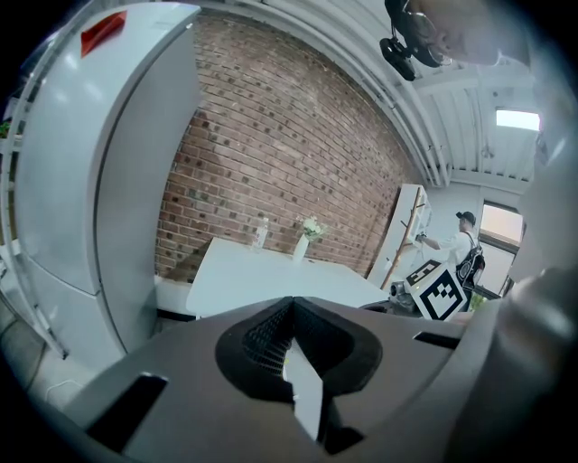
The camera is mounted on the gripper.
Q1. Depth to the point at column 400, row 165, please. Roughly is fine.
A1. about 55 in

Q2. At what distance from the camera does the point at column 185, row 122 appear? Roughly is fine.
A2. about 19 in

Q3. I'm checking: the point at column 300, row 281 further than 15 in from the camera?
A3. yep

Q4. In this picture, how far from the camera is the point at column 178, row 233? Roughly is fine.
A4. about 27 in

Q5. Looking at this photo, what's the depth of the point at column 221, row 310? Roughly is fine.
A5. about 13 in

